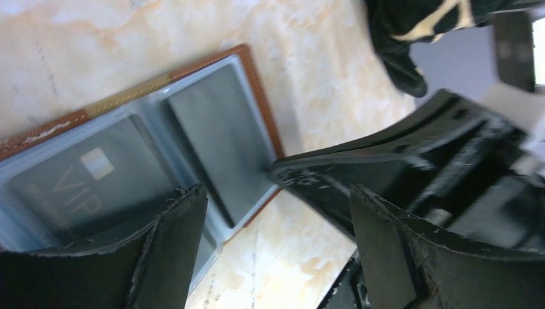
The dark grey VIP card at x=103, y=181 closer than 1.6 inches to the fingertips?
no
